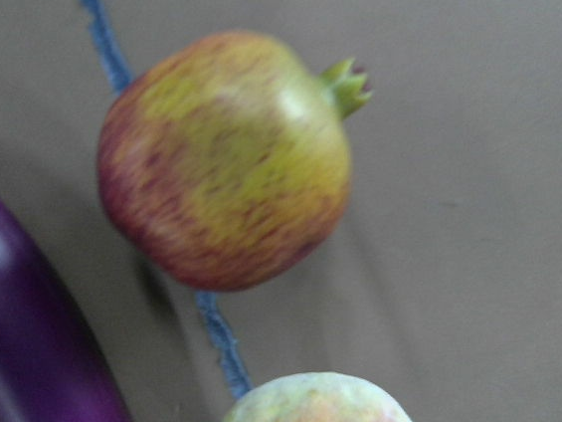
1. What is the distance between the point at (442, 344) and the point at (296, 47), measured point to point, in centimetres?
13.6 cm
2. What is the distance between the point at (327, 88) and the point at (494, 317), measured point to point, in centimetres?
12.2 cm
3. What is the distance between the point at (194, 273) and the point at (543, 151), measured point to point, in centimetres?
14.7 cm
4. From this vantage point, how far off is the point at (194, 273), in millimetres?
130 mm
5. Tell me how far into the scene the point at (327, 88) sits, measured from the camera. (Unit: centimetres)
14.1 cm
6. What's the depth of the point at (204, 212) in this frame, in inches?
4.8 in
